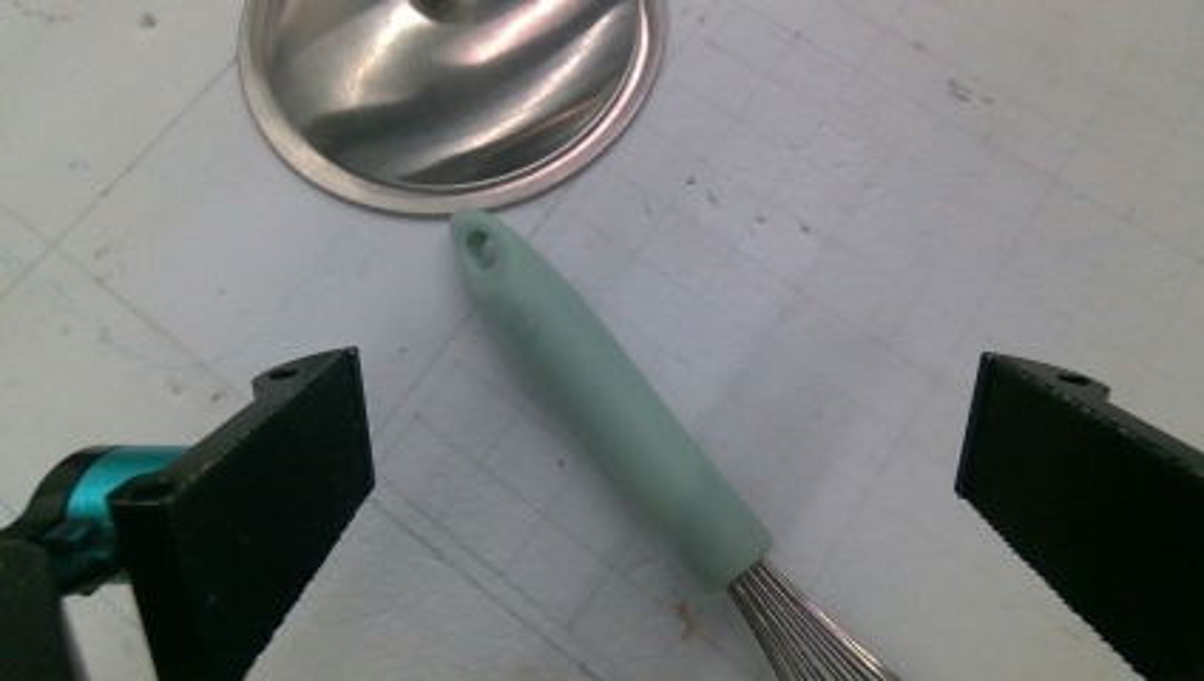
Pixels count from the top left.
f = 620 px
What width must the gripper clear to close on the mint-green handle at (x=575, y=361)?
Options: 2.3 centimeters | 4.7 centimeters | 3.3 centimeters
2.3 centimeters
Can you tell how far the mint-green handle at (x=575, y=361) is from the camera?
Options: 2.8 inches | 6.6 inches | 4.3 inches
6.6 inches
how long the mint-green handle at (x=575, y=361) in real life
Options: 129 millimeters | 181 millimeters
129 millimeters
